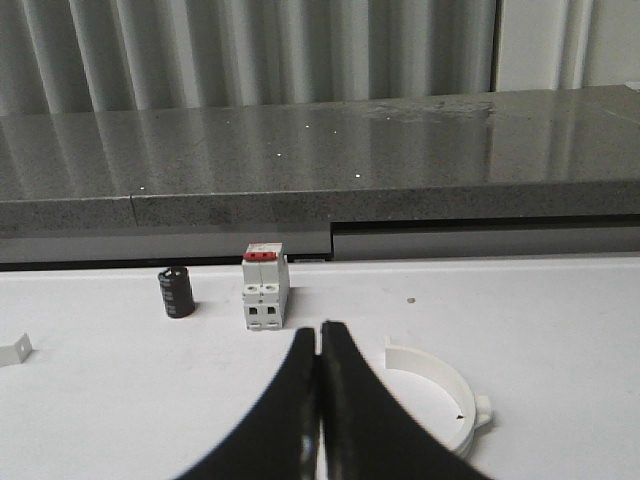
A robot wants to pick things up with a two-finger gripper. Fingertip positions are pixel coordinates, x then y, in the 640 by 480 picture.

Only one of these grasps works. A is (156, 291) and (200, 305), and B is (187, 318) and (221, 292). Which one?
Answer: A

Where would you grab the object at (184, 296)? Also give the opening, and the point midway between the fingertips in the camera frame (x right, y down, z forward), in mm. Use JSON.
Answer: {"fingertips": [[152, 304], [202, 292]], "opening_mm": 51, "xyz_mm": [-145, 73, 518]}

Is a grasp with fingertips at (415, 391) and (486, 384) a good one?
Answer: Yes

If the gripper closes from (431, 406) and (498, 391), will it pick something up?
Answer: Yes

